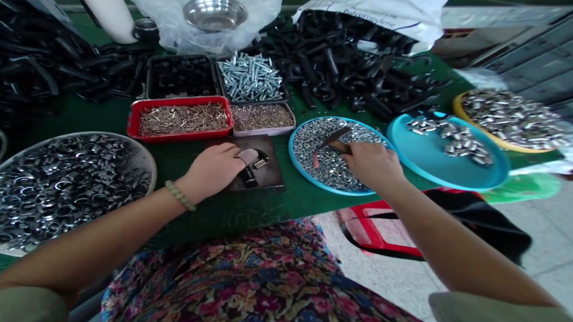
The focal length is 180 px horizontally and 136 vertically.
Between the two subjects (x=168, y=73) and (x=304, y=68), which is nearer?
(x=168, y=73)

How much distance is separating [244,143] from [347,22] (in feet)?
2.311

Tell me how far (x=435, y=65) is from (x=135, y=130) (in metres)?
1.040

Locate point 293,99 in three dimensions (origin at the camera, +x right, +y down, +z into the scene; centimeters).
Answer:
(2.0, -23.1, 51.2)

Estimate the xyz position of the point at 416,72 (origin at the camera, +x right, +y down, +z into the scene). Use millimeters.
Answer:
(466, -435, 738)

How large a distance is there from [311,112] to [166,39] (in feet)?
1.636

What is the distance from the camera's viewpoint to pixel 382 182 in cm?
35.8

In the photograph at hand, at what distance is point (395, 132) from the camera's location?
0.565 meters

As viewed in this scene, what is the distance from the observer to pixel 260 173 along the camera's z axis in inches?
14.81

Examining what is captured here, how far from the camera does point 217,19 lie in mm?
493

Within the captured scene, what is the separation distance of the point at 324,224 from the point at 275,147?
1.001 meters

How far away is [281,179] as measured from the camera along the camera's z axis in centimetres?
39.9

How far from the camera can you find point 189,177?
25.2cm

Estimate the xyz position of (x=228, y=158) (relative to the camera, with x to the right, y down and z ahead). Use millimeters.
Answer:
(-89, -5, 275)

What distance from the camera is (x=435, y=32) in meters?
0.628

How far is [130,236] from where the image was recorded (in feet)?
0.679

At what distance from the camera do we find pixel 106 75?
1.097ft

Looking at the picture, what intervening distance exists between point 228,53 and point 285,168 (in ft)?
1.585

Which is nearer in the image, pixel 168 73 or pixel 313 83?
pixel 168 73

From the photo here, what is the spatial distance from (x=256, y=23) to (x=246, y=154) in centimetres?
58.5
